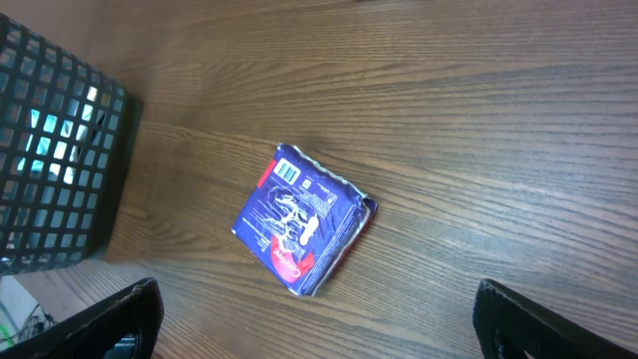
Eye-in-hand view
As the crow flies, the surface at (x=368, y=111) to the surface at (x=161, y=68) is 47.1 cm.
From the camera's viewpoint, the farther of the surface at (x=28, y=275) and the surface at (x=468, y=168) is the surface at (x=28, y=275).
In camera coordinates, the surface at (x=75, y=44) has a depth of 89.2 cm.
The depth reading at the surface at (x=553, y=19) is 31.6 cm.
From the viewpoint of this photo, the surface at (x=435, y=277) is 31.8 cm away.
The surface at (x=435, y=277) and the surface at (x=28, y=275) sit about 89.2 cm from each other.
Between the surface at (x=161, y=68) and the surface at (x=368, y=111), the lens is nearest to the surface at (x=368, y=111).
